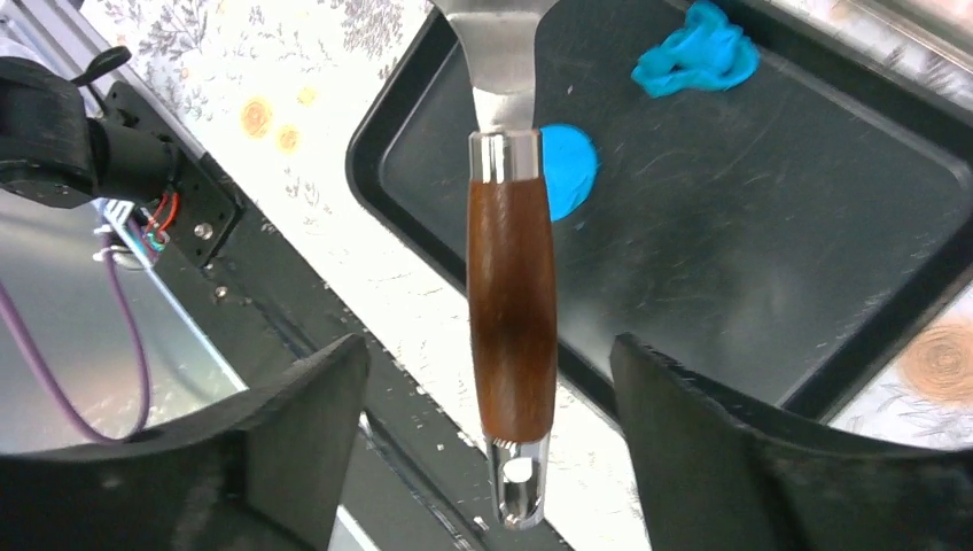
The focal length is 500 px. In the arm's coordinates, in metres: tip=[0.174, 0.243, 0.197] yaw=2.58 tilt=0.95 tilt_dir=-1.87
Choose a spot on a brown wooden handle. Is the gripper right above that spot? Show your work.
Brown wooden handle: pixel (512, 289)
Where the gripper would land: (488, 342)
Gap right in the image: about 0.014 m
Gap up in the image: about 0.015 m
Image right, in the arm's axes = (cos(yaw), sin(yaw)) = (cos(2.58), sin(2.58)) = (-0.846, 0.533)
Image up, in the arm's axes = (-sin(yaw), cos(yaw)) = (-0.533, -0.846)
Move = gap right * image right + gap up * image up = 0.014 * (-0.846, 0.533) + 0.015 * (-0.533, -0.846) = (-0.020, -0.005) m
Goal = tip + move = (0.174, 0.243) + (-0.020, -0.005) = (0.154, 0.238) m
Distance to move = sqrt((-0.020)^2 + (-0.005)^2) = 0.021 m
Lined up (within 0.02 m)? 0.021 >= 0.02, so no
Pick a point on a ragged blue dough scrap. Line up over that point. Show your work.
Ragged blue dough scrap: pixel (566, 142)
Where the gripper would land: (488, 342)
Gap right in the image: about -0.013 m, ignoring height (the point only appears right of the landing spot because of the viewpoint)
Gap up in the image: about 0.113 m
Image right, in the arm's axes = (cos(yaw), sin(yaw)) = (cos(2.58), sin(2.58)) = (-0.846, 0.533)
Image up, in the arm's axes = (-sin(yaw), cos(yaw)) = (-0.533, -0.846)
Move = gap right * image right + gap up * image up = -0.013 * (-0.846, 0.533) + 0.113 * (-0.533, -0.846) = (-0.049, -0.103) m
Goal = tip + move = (0.174, 0.243) + (-0.049, -0.103) = (0.125, 0.140) m
Distance to move = sqrt((-0.049)^2 + (-0.103)^2) = 0.114 m
Lined up to begin with (within 0.02 m)? 0.114 >= 0.02, so no
